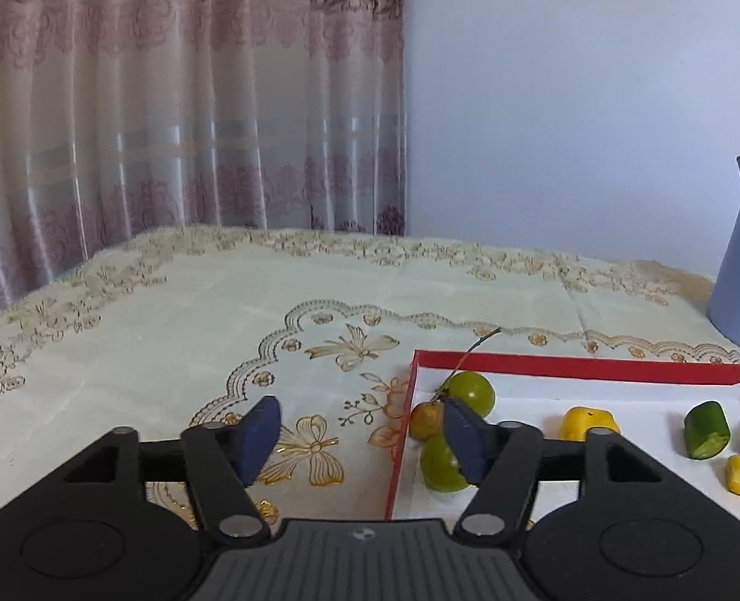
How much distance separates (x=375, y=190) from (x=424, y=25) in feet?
1.876

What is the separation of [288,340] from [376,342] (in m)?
0.078

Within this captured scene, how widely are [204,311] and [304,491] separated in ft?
0.832

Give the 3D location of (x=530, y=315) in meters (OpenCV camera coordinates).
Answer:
(0.165, 0.015, 0.404)

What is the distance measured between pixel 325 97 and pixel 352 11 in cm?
28.4

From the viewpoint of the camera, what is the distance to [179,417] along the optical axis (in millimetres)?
266

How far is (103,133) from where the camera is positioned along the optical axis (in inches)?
26.32

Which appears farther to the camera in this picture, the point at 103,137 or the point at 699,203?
the point at 699,203

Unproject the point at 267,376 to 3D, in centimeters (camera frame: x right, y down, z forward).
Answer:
(-8.0, 6.0, 31.3)

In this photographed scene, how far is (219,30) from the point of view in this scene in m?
0.763

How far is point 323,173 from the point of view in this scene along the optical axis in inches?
44.95

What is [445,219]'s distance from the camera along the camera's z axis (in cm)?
129.6

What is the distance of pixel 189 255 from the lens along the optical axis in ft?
1.795

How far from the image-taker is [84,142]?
61.0cm

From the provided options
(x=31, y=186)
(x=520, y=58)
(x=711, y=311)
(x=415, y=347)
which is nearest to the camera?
(x=415, y=347)

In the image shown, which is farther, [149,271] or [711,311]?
[149,271]

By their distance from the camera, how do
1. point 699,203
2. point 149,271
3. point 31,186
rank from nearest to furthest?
point 149,271
point 31,186
point 699,203

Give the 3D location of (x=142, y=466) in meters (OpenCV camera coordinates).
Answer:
(-0.049, 0.036, 0.074)

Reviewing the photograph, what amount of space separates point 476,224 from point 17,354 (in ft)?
3.927

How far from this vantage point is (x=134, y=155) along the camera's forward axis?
2.415 feet

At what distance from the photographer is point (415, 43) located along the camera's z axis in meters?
1.105

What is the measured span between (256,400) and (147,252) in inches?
16.01

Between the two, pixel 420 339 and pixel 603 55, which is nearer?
pixel 420 339
